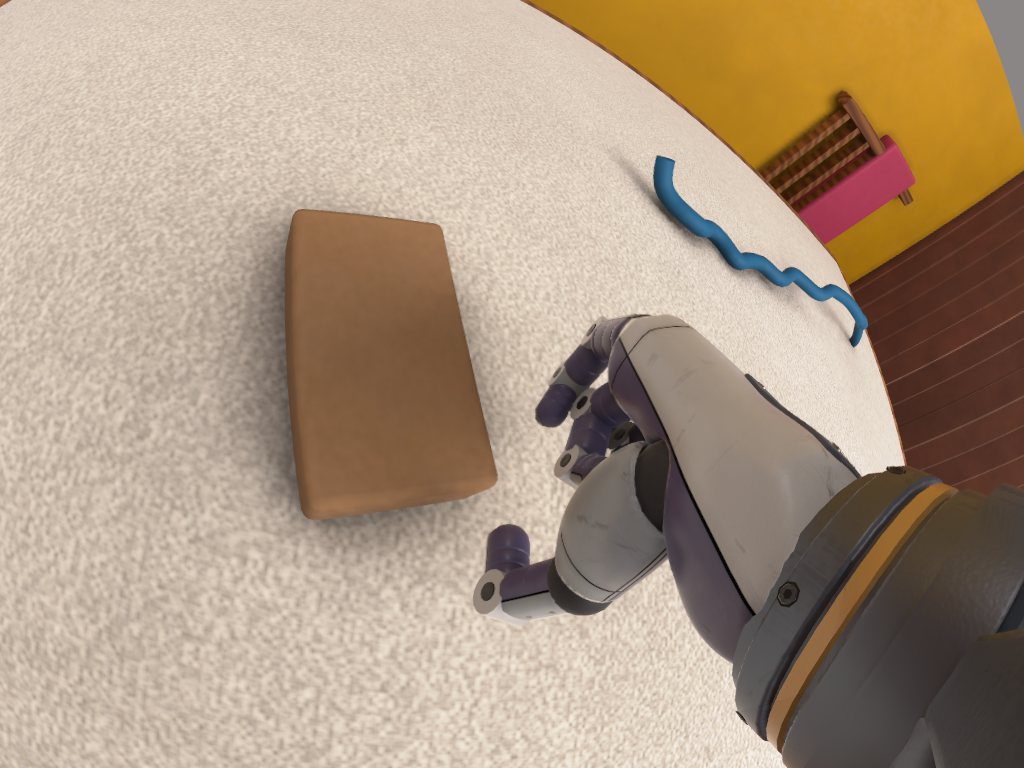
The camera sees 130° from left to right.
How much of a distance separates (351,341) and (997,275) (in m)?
2.635

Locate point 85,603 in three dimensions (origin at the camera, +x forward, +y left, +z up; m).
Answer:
(0.103, 0.165, -0.085)

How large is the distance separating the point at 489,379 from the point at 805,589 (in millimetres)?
205

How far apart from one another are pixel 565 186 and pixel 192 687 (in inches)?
16.72

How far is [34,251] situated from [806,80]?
201.8cm

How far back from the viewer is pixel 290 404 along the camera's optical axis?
17.4cm

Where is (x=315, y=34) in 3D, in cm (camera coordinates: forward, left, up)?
(29.6, 17.9, 31.8)

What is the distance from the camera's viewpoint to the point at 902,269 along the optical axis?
1727 mm

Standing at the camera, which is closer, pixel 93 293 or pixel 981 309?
pixel 93 293

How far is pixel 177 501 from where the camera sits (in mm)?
142

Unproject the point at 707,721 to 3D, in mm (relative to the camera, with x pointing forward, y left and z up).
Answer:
(225, -132, -228)

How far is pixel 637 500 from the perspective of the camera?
0.309 feet

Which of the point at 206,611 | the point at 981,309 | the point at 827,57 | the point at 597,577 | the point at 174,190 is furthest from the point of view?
the point at 981,309

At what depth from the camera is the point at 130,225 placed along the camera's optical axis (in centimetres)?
16.5

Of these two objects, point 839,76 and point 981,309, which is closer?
point 839,76

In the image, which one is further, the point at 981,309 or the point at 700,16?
the point at 981,309

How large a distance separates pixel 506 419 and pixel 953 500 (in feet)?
0.690

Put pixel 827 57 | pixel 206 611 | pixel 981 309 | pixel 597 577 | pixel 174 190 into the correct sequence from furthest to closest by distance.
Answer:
pixel 981 309 > pixel 827 57 > pixel 174 190 > pixel 206 611 > pixel 597 577

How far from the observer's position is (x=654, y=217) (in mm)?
441

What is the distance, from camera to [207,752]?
0.104 meters

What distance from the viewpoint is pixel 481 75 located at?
394 millimetres

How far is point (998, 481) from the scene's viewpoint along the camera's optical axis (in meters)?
1.059
